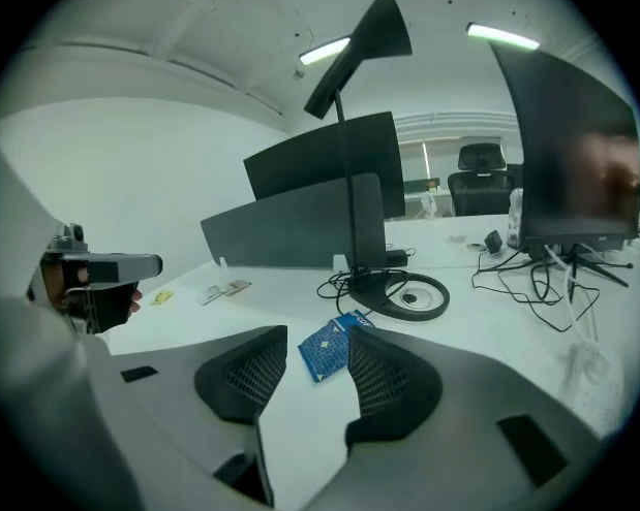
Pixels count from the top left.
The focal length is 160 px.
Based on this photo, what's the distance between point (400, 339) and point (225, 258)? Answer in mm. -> 769 mm
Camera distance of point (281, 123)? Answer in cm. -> The camera is 274.5 cm from point (281, 123).
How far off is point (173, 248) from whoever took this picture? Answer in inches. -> I'd estimate 43.7 in.
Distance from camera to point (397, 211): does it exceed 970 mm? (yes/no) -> no
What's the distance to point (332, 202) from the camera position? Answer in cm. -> The depth is 37.5 cm.
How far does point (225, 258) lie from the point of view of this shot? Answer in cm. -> Around 67.0 cm.
